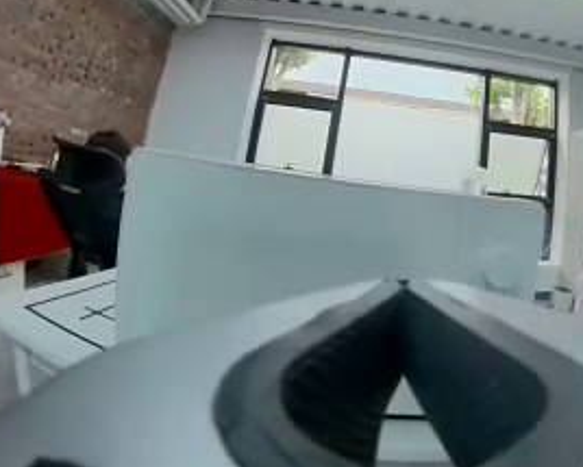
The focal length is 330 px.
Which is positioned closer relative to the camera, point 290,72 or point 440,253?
point 440,253

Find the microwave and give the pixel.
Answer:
(314, 246)

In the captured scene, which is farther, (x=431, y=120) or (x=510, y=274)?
(x=431, y=120)

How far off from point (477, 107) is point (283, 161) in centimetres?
220.1

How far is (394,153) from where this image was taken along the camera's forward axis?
3.217 metres

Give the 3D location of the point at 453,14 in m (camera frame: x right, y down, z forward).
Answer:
(1.470, -2.061, 2.364)

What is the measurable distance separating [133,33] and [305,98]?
6.012 feet

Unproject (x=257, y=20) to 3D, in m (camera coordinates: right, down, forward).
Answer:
(-0.484, -2.189, 3.077)

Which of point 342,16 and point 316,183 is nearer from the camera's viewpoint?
point 316,183

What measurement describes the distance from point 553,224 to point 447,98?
75.59 inches

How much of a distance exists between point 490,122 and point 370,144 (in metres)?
1.357

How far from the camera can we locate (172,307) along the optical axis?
0.392m

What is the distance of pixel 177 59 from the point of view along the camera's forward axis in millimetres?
3299

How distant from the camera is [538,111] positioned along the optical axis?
2.759 metres

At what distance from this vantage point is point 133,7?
2.599 m

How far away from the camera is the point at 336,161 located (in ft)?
11.027

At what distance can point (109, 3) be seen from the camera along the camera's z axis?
2.348 metres

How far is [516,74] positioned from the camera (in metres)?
2.725
